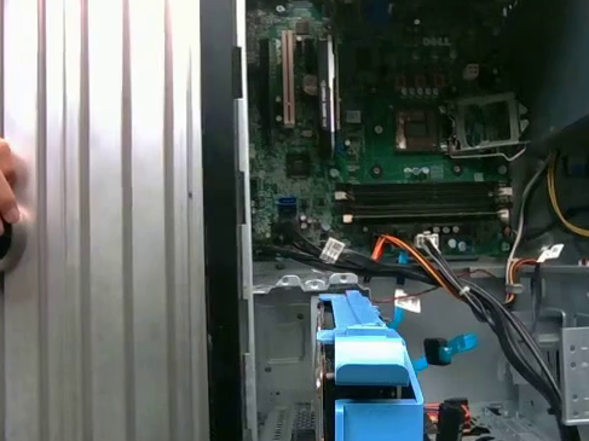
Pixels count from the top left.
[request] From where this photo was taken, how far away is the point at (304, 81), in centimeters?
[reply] About 44.4 cm
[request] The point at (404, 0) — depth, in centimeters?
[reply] About 43.9 cm
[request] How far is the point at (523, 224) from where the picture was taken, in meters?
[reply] About 0.428 m
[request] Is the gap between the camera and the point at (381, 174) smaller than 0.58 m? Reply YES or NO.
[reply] YES
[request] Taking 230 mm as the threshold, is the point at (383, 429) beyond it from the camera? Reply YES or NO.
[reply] NO
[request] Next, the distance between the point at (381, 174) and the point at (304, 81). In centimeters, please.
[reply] About 11.0 cm
